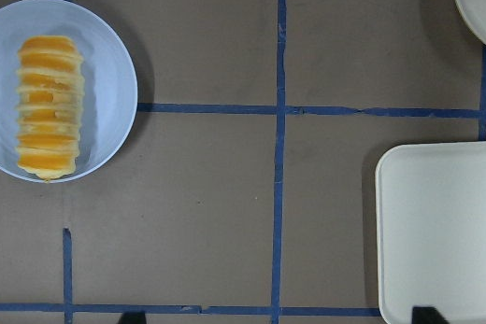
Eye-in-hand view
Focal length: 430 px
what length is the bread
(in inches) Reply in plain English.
6.0 in end to end.

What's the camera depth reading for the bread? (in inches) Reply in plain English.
17.7 in, roughly.

